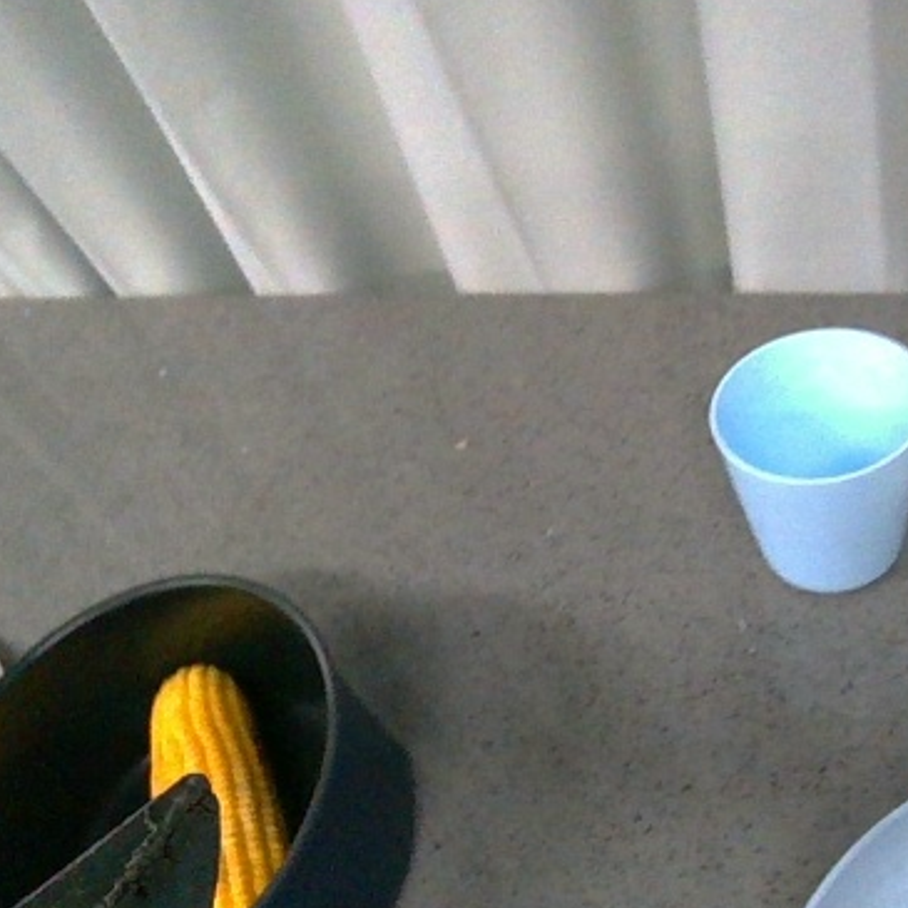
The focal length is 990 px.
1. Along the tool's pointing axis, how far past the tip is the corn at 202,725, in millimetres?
Approximately 235 mm.
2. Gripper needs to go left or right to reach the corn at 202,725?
Confirmed: left.
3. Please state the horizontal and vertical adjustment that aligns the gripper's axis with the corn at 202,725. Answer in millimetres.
Move 144 mm to the left and 179 mm down.
